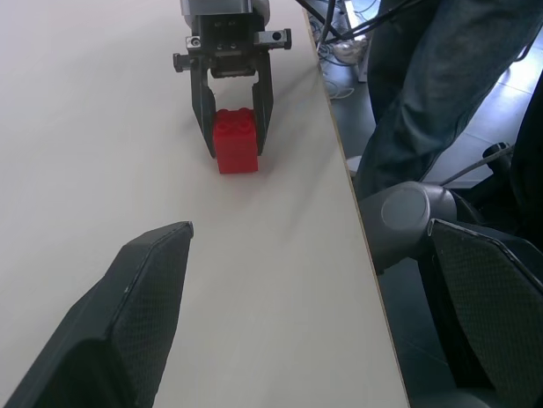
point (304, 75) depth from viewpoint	34.5 cm
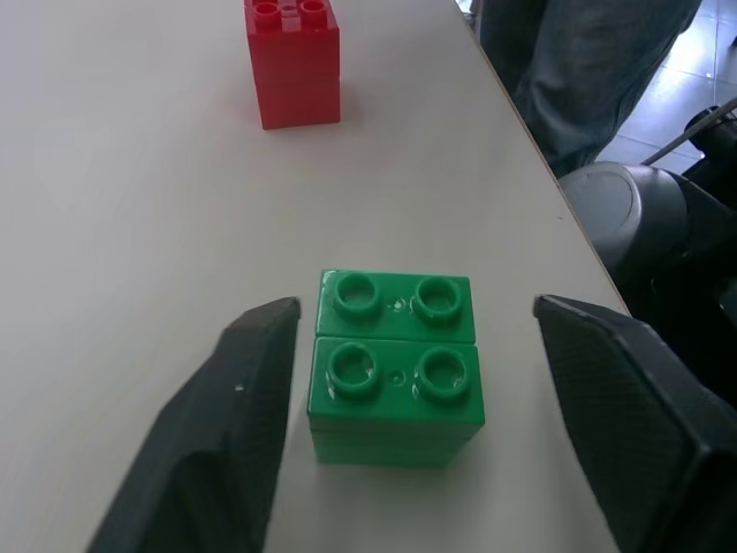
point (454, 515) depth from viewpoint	10.5 cm
